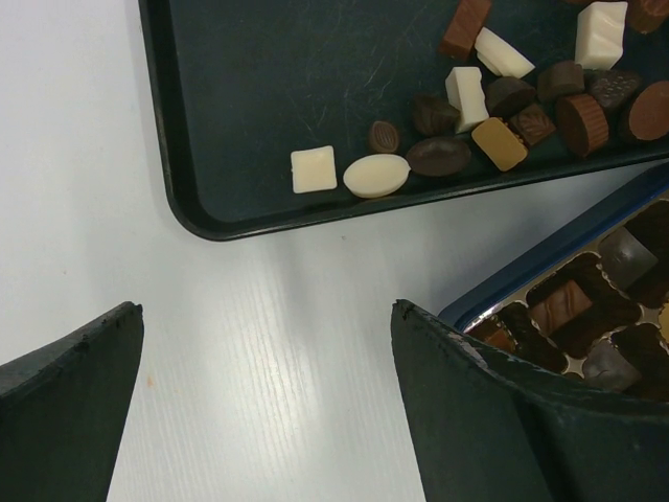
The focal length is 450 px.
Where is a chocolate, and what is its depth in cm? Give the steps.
Location: (438, 157)
Opposite edges: (406, 156), (470, 156)
Span in the image = 470 - 406 = 64 px
Real span ~ 3.8 cm
Depth = focal length * real span / span in the image = 450 * 3.8 / 64 = 26.7 cm
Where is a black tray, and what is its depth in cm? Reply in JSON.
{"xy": [281, 72], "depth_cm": 31.1}
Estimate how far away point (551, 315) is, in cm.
25.1
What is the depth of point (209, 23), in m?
0.324
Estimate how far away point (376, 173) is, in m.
0.280
